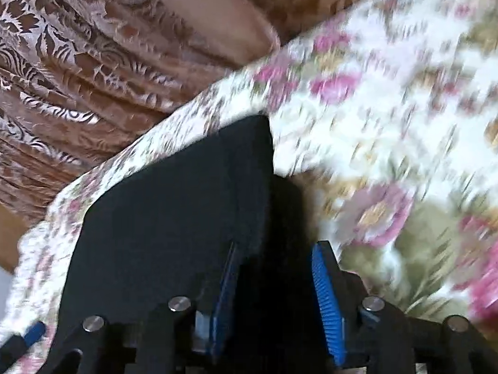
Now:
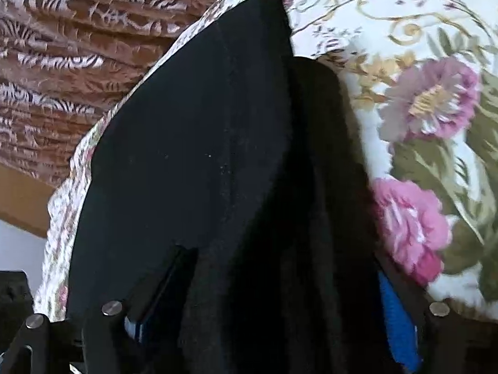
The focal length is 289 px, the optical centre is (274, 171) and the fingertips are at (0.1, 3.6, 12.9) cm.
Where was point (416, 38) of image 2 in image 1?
[371, 162]
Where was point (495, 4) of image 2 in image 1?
[439, 133]
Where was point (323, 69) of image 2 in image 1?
[296, 187]
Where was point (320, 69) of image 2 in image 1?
[294, 187]
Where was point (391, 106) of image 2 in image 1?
[344, 218]
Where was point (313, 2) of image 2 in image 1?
[295, 113]
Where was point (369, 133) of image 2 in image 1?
[325, 237]
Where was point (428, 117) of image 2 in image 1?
[370, 229]
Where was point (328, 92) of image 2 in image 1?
[300, 205]
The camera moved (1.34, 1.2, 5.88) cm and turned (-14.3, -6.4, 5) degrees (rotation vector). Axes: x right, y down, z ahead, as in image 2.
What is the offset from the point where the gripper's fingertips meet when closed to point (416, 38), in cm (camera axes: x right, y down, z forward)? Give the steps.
Match in image 1: (371, 162)
Lens distortion: too large to triangulate
Depth by eye ≈ 14.5 cm
Right of the camera ≈ 8.5 cm
Down from the camera ≈ -7.9 cm
From the fingertips = (right, down, depth) − fingertips = (8.5, -7.9, 14.5) − (0.1, 3.6, 12.9) = (8.4, -11.5, 1.6) cm
If I closed now, would that point be between the fingertips? no
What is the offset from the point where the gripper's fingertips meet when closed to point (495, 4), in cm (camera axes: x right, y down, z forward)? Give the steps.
Match in image 1: (439, 133)
Lens distortion: too large to triangulate
Depth by eye ≈ 11.3 cm
Right of the camera ≈ 13.3 cm
Down from the camera ≈ -10.0 cm
From the fingertips = (right, down, depth) − fingertips = (13.3, -10.0, 11.3) − (0.1, 3.6, 12.9) = (13.2, -13.6, -1.6) cm
If I closed now, would that point be between the fingertips? no
